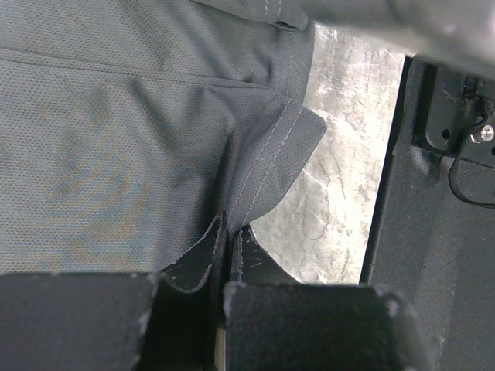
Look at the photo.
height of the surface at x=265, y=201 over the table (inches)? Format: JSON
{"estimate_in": 0.7}
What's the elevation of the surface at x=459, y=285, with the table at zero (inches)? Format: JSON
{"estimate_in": 0.0}
